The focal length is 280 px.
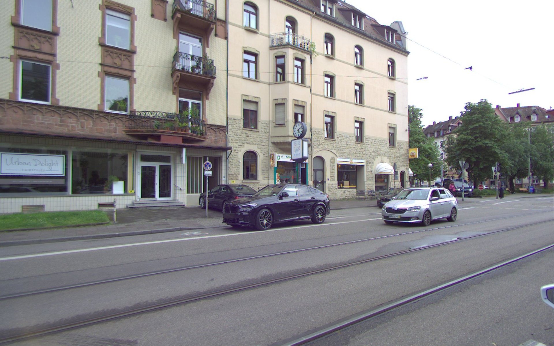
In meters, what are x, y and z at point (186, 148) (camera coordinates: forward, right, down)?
(17.60, -5.74, -1.62)

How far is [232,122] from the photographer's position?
63.6ft

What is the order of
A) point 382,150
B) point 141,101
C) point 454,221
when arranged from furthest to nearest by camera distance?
point 382,150 > point 141,101 > point 454,221

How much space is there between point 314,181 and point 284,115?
20.1 ft

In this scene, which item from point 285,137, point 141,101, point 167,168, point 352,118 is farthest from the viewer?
point 352,118

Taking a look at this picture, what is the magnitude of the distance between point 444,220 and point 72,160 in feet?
66.7

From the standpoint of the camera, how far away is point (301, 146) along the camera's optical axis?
55.1 feet

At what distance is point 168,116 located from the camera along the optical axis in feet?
54.3

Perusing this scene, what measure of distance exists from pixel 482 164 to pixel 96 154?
5033 centimetres

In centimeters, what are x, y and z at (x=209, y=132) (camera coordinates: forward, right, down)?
(1851, -452, -268)

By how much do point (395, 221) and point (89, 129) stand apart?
614 inches

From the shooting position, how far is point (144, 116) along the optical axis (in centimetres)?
1629

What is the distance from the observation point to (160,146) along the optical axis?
16.8 m

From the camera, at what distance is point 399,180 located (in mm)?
30914

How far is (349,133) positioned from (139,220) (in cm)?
1979

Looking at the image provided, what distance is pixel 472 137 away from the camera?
42547 millimetres

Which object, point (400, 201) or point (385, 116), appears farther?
point (385, 116)

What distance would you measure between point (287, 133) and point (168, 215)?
35.2 feet

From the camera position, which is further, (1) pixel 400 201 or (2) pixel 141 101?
(2) pixel 141 101

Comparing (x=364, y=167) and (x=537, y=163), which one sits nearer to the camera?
(x=364, y=167)

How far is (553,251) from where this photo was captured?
6195 millimetres

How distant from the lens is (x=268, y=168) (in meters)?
20.9

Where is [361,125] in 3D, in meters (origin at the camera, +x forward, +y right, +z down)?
(26.98, 7.85, -4.50)
